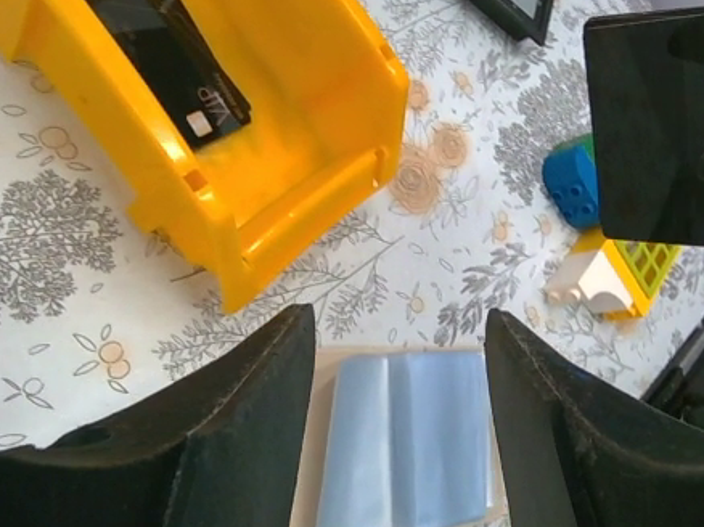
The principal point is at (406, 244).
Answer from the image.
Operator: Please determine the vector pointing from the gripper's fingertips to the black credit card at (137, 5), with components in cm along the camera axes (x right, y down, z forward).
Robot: -12.4, -13.0, 14.4
